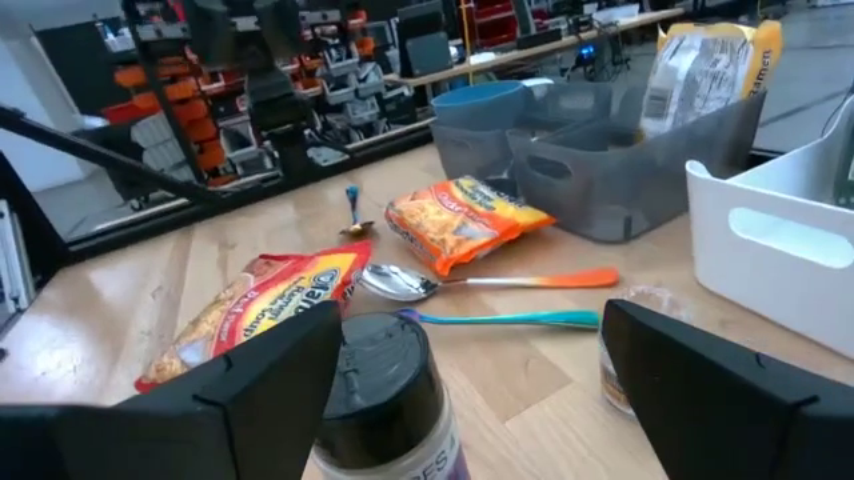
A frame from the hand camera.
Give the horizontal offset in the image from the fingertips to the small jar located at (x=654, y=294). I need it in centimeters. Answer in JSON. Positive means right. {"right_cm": 9.5}
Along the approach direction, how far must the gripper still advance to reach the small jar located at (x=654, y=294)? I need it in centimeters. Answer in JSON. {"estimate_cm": 8.4}
